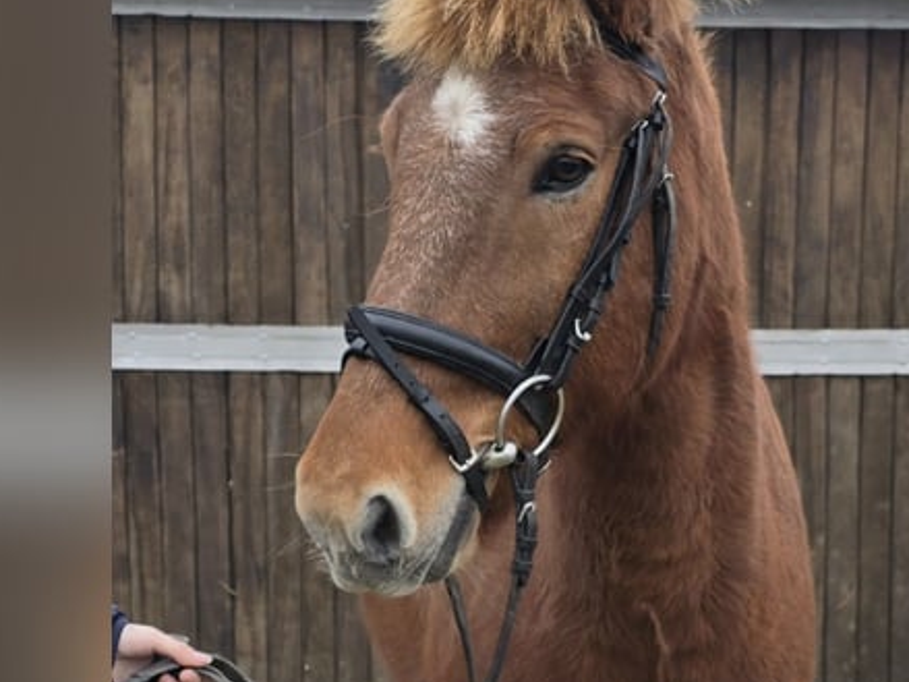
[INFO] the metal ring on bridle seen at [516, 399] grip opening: 0.07 meters
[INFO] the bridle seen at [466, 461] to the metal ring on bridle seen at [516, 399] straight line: 0.07 meters
